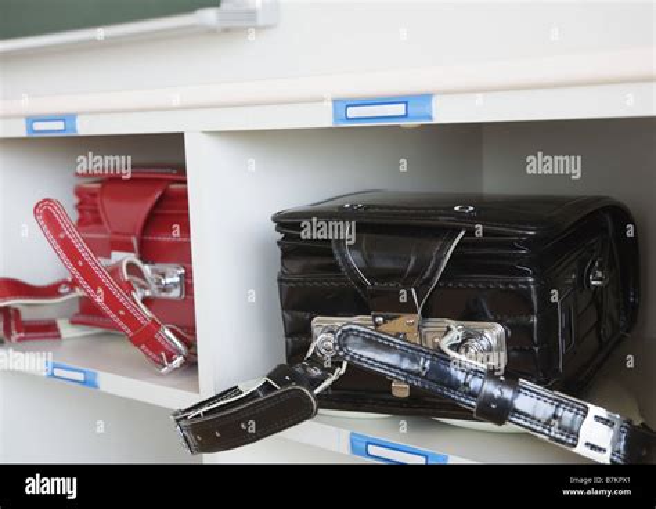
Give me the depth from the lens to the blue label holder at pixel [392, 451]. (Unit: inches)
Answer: About 46.1 inches.
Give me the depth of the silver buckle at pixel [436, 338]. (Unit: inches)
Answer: About 45.3 inches.
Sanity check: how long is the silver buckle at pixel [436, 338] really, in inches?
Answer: About 6.3 inches.
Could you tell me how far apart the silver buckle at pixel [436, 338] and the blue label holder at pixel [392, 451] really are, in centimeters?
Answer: About 10.6 centimeters.
